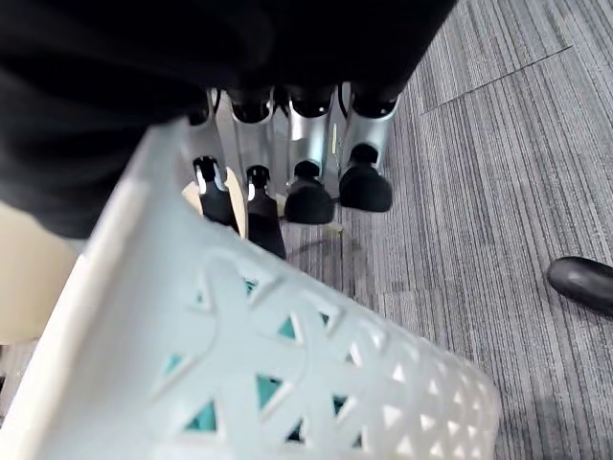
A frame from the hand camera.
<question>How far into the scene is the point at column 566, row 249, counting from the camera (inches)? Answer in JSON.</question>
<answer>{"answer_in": 18.5}</answer>
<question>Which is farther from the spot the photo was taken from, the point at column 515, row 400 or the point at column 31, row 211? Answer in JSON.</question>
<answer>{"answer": "point at column 515, row 400"}</answer>
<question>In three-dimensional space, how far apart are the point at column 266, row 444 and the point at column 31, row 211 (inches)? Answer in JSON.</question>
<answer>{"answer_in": 3.5}</answer>
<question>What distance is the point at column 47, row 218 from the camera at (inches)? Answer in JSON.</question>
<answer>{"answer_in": 3.1}</answer>
